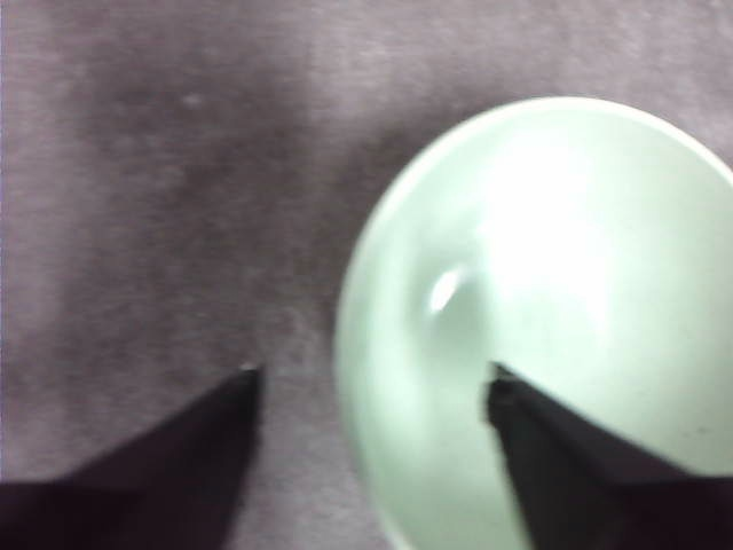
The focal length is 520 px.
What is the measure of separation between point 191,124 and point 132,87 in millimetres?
22

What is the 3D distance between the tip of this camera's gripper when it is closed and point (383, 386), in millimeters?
35

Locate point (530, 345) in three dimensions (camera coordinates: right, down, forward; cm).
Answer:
(5.5, 2.5, 18.5)

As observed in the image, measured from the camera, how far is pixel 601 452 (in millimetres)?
87

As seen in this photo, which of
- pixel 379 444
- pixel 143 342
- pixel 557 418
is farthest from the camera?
pixel 143 342

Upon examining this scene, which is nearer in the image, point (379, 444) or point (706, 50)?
point (379, 444)

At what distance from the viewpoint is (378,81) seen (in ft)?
0.635

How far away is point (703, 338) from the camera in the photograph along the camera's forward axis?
0.549 ft

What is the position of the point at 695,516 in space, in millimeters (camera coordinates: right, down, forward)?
(38, 28, 61)

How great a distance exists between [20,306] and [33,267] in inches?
0.48

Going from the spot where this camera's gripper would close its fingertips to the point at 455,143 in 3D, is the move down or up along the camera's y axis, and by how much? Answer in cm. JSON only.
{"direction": "up", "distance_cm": 6.4}

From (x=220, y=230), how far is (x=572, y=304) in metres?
0.124

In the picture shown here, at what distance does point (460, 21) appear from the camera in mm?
206

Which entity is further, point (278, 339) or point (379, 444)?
point (278, 339)

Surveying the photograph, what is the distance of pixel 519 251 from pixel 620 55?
109 millimetres

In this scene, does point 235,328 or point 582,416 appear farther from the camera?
point 235,328

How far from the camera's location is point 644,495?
7.1 cm

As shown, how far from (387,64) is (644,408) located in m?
0.151

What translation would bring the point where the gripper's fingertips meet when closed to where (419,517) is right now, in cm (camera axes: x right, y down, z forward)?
(1.0, 3.1, 0.9)

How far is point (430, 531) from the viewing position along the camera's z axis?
0.429 ft

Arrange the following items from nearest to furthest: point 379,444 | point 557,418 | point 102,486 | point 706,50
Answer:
1. point 102,486
2. point 557,418
3. point 379,444
4. point 706,50

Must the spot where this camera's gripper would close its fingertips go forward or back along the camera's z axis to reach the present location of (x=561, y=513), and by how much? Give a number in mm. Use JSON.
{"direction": "back", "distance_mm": 29}

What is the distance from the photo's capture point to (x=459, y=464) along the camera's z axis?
0.547ft

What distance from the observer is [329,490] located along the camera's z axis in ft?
0.549

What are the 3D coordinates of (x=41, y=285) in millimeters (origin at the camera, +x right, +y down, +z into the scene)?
(-100, 3, 156)

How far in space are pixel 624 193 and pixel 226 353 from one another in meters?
0.137

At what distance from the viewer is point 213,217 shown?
17.2 centimetres
